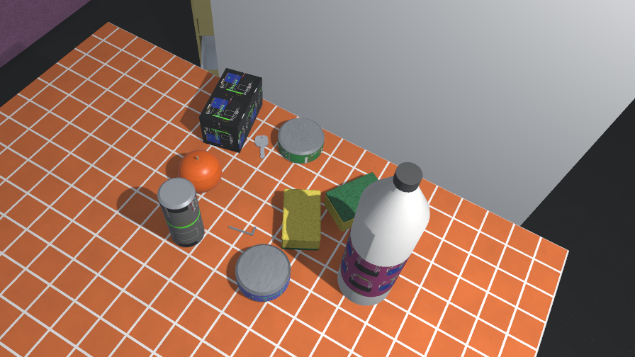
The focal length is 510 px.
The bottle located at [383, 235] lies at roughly sixty centimetres from the camera.
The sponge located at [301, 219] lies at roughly eighty-three centimetres from the camera.
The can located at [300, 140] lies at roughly ninety-two centimetres from the camera.
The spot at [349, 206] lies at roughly eighty-four centimetres from the camera.
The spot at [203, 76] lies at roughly one hundred three centimetres from the camera.
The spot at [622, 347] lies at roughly one hundred seventy-six centimetres from the camera.
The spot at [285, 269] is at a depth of seventy-eight centimetres.
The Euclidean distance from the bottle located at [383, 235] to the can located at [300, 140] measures thirty-six centimetres.
